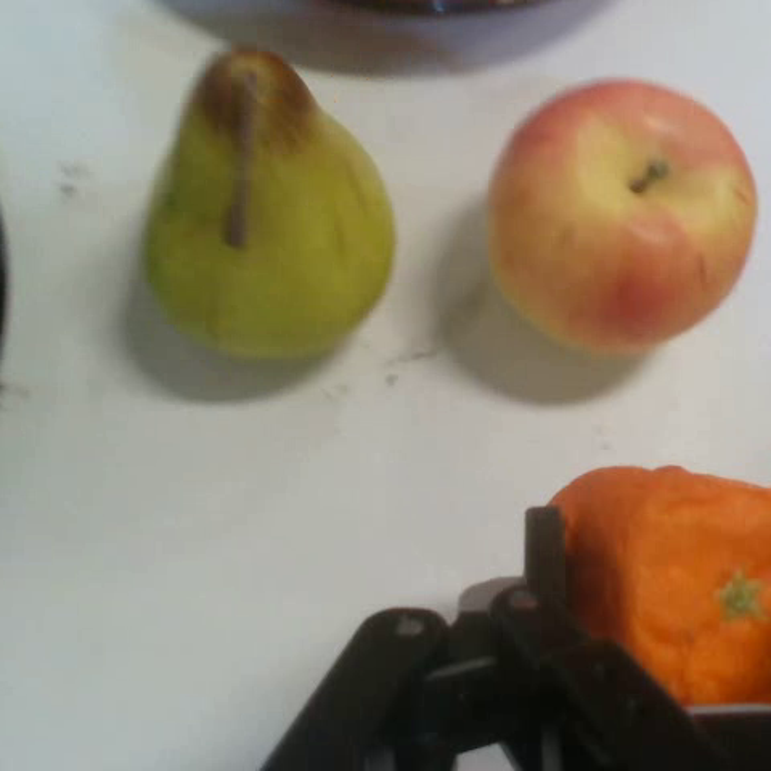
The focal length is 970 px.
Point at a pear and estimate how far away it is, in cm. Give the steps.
Position in the image: (264, 211)
Endpoints: (224, 350), (320, 108)
Span in pixels = sqrt((320 - 224)**2 + (350 - 108)**2) = 260 px
True span ~ 7.3 cm
Distance = focal length * true span / span in pixels = 970 * 7.3 / 260 = 27.2 cm
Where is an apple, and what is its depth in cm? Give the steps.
Position in the image: (620, 214)
Endpoints: (623, 81), (623, 354)
Span in pixels = 354 - 81 = 273 px
True span ~ 7.9 cm
Distance = focal length * true span / span in pixels = 970 * 7.9 / 273 = 28.1 cm
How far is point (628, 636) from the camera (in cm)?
15.0
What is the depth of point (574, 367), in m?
0.327
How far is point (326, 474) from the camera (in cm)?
30.2
